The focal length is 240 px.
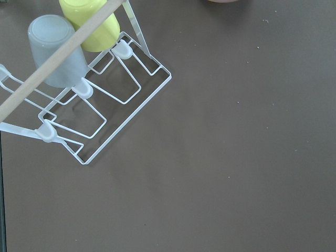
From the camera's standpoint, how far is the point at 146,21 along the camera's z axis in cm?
47.5

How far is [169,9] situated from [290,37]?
0.234 m

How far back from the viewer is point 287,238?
0.393m

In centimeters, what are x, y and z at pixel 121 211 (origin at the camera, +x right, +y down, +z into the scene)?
(-8.2, 14.6, 42.3)

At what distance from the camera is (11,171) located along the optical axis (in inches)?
17.78

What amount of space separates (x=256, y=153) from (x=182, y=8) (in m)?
0.307

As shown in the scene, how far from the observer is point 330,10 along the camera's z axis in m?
0.447

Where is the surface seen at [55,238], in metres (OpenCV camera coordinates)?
(-0.197, 0.194, 0.425)

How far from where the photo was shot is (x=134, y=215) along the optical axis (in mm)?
420

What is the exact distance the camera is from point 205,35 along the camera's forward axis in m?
0.461

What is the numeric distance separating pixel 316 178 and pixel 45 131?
0.414 m

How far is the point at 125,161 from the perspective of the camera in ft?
1.430

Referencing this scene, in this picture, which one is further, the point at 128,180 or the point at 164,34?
the point at 164,34

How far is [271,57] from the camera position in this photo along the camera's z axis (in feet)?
1.453

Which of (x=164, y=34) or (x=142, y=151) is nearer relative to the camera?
(x=142, y=151)

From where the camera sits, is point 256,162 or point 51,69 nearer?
point 51,69

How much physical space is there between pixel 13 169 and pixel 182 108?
33.3 cm
